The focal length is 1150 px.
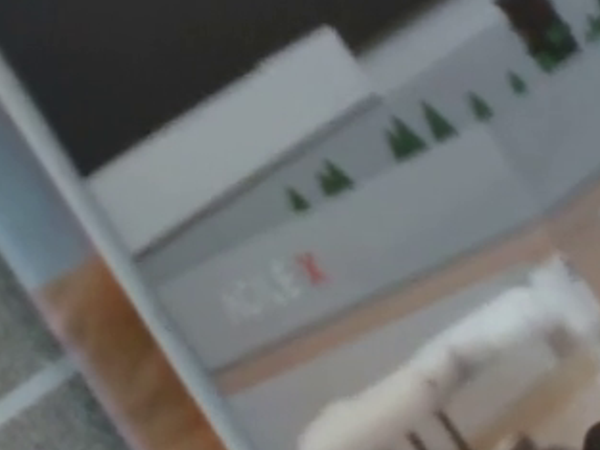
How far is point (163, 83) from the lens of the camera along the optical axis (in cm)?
13.5

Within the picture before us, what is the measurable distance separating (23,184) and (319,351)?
0.139ft

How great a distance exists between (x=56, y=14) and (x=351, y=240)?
0.044m

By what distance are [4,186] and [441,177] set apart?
53mm

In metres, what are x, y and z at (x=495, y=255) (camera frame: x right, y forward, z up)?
(0.022, 0.136, -0.004)

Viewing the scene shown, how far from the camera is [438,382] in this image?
5.14 inches

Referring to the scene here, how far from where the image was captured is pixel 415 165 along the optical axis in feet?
0.449

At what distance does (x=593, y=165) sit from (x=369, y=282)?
0.102 ft

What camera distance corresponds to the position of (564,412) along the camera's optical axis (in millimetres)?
130

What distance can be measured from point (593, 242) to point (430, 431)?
29 mm

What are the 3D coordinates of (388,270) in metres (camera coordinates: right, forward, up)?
(0.010, 0.133, -0.005)

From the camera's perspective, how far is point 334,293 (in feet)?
0.433

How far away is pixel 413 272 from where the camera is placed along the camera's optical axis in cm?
13.4

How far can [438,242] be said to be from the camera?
0.135 m

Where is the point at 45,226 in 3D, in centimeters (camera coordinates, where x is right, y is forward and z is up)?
(-3.1, 14.0, 0.0)

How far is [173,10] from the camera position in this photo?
137 mm

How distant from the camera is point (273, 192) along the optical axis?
134 millimetres

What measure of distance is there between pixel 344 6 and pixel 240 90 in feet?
0.054
